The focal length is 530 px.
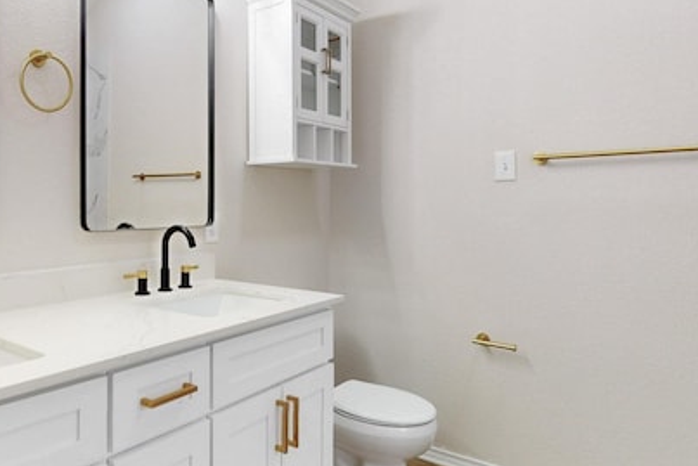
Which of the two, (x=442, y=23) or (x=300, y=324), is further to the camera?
(x=442, y=23)

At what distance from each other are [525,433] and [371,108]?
1.51 metres

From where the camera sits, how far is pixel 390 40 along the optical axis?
7.91ft

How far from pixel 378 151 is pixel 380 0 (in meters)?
0.69

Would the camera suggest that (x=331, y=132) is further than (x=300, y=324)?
Yes

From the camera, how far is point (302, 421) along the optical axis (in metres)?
1.50

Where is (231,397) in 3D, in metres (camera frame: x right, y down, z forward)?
(-0.29, 0.39, 1.25)

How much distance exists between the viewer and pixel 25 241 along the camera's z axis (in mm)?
1333

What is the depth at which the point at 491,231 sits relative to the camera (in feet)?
7.31

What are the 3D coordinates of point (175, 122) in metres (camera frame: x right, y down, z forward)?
(-0.61, -0.39, 1.77)

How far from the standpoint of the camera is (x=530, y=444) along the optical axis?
2196mm

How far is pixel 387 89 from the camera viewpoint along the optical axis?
2428mm

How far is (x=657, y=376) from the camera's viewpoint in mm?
1978

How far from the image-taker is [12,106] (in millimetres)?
1286

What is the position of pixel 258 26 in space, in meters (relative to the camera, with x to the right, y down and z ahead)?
(-0.36, -0.81, 2.03)

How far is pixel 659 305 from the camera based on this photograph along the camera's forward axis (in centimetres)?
196

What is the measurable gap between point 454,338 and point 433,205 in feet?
1.87

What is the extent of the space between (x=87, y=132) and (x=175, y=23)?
545 millimetres

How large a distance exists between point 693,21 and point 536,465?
5.49 feet

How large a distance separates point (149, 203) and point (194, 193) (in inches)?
7.9

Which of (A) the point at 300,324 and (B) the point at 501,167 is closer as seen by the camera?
(A) the point at 300,324
